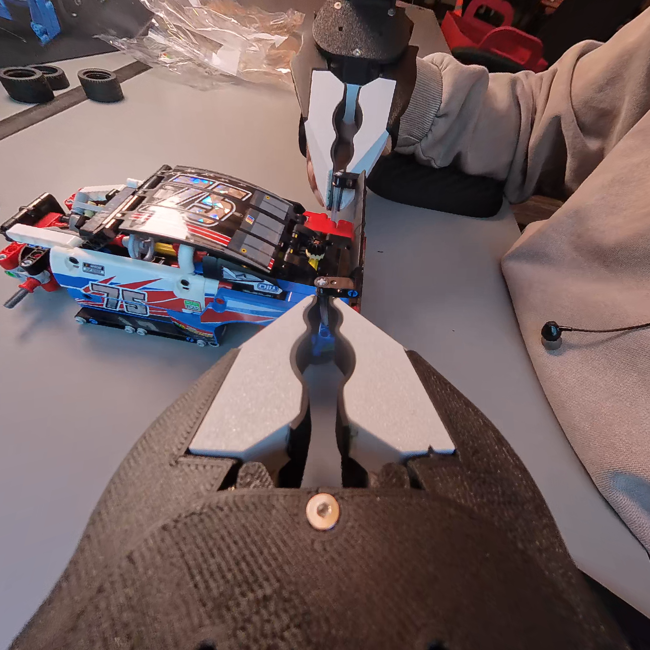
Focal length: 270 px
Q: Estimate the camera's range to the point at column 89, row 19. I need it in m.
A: 0.412 m
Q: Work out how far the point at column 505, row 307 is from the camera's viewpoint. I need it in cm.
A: 26.2 cm
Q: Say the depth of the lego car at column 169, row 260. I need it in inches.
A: 7.1 in
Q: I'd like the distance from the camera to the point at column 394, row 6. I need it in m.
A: 0.204 m
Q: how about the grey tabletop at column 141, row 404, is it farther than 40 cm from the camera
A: no
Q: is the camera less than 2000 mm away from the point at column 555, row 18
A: yes
